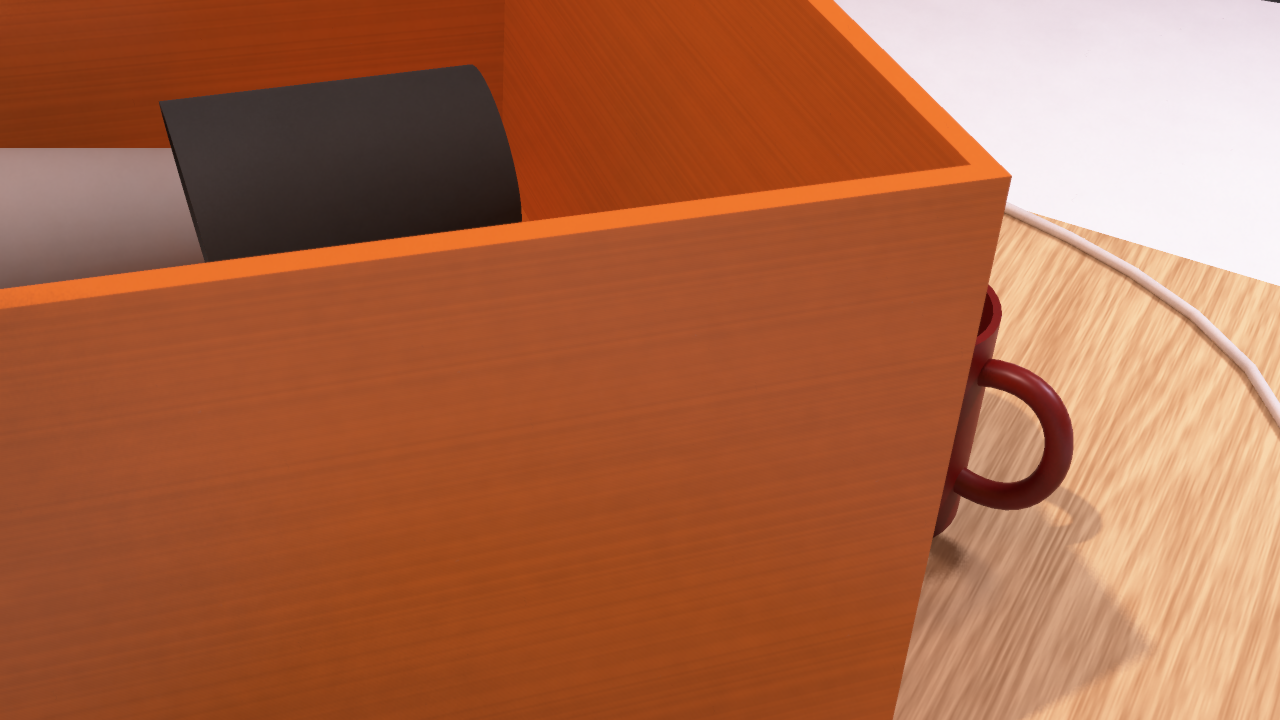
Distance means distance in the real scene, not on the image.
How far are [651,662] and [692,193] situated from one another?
186 millimetres

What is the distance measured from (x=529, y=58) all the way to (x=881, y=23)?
317 millimetres

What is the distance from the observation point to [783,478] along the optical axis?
43.5 cm

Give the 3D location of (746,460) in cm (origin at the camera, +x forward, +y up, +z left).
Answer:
(42.6, -2.5, -2.6)

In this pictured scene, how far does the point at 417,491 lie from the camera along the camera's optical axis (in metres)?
0.396

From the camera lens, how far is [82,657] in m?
0.390

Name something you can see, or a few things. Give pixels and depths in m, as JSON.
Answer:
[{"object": "cup", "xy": [342, 162], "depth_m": 0.544}]

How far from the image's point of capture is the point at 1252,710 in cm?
57.1

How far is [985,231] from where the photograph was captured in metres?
0.409

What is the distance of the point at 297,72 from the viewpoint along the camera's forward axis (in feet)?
2.482

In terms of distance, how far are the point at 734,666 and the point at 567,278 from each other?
145 millimetres

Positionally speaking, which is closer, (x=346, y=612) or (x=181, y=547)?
(x=181, y=547)

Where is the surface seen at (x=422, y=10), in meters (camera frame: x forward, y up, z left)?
(0.760, 0.154, 0.096)

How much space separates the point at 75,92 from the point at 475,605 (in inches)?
15.82

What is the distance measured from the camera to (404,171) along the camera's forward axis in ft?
1.807

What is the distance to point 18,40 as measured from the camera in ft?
2.317

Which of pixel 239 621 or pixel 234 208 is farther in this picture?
pixel 234 208
